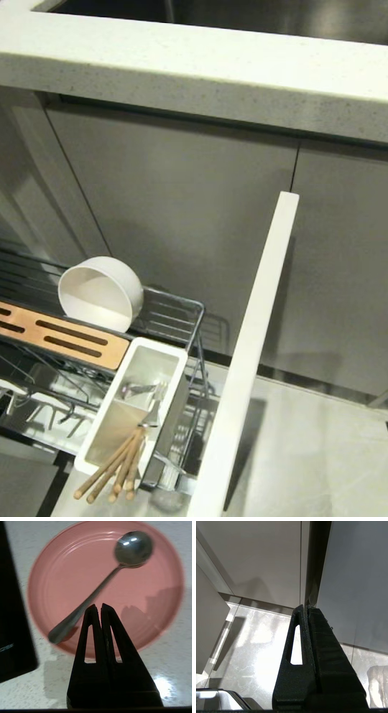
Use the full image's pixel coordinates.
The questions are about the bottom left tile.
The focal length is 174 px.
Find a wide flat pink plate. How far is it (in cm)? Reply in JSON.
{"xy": [72, 574], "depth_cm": 25.1}
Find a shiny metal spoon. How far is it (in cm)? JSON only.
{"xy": [98, 587], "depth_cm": 23.9}
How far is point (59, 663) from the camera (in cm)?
22.8
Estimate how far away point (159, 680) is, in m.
0.20
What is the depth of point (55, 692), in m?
0.22
